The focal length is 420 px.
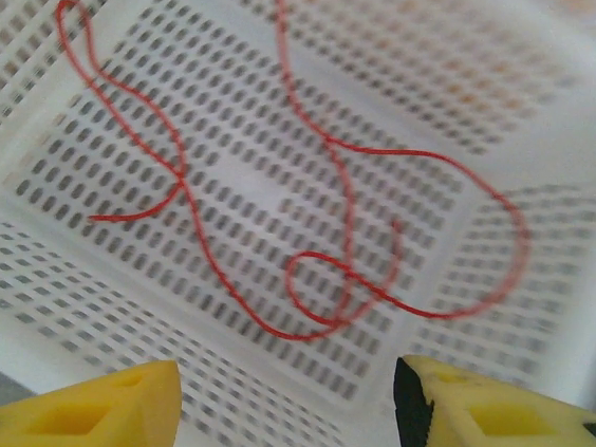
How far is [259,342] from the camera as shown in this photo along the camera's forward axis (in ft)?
0.834

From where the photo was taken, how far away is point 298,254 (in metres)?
0.265

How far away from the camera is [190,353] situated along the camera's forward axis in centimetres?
22.3

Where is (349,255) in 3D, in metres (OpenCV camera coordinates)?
(0.033, 0.021, 0.273)

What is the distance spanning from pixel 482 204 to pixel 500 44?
0.101 meters

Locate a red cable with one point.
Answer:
[182,181]

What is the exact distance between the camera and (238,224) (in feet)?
0.871

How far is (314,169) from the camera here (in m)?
0.280

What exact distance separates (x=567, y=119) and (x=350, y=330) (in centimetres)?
17.5

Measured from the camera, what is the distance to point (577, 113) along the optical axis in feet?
0.764

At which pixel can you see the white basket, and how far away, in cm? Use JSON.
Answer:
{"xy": [11, 318], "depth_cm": 15.0}

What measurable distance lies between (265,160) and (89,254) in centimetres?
12.5

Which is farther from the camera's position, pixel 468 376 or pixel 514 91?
pixel 514 91

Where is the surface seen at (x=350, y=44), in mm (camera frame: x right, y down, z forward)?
(34, -116, 272)

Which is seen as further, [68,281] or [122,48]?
[122,48]

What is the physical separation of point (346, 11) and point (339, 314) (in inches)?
7.41

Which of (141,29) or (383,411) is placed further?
(141,29)

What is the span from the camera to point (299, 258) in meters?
0.268

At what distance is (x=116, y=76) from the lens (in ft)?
0.882
